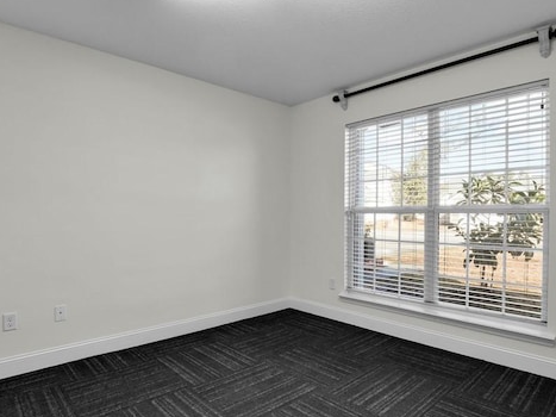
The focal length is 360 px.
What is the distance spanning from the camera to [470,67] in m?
2.94

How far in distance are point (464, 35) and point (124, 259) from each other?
3.28 metres

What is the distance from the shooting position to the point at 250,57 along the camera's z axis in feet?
10.3

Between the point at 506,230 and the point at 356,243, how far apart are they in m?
1.48

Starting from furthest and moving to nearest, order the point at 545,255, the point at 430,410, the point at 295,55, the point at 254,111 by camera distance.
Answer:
the point at 254,111, the point at 295,55, the point at 545,255, the point at 430,410

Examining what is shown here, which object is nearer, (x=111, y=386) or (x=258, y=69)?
(x=111, y=386)

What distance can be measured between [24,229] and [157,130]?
1.34 m

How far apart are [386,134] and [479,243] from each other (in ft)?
4.51

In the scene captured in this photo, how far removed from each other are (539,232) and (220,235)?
2841mm

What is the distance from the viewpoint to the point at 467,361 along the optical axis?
2783 mm

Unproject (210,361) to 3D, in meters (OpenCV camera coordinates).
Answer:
(-0.53, 1.22, 2.85)

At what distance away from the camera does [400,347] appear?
3109 mm

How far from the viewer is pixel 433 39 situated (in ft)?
9.05

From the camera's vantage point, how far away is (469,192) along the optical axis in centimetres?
298

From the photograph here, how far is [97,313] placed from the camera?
9.86ft

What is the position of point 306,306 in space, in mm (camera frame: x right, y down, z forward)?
(348, 1172, 4237)

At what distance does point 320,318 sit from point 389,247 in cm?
114

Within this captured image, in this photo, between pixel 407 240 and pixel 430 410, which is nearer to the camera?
pixel 430 410

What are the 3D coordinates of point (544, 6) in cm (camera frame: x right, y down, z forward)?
(173, -130, 230)

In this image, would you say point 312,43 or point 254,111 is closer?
point 312,43

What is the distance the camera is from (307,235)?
4299 millimetres

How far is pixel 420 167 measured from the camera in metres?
3.33

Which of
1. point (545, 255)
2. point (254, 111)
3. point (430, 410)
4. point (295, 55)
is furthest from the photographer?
point (254, 111)
